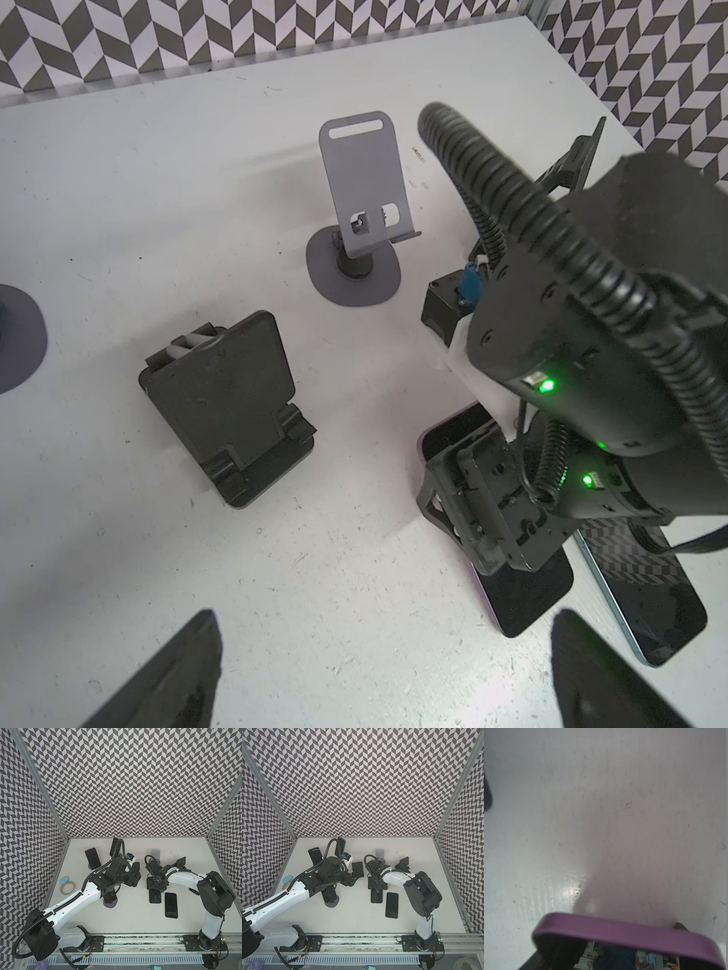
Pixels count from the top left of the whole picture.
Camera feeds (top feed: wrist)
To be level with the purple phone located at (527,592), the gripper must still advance 14.1 centimetres.
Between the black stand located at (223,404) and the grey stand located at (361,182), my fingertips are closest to the black stand.
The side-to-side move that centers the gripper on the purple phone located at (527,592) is 10.7 centimetres to the right.
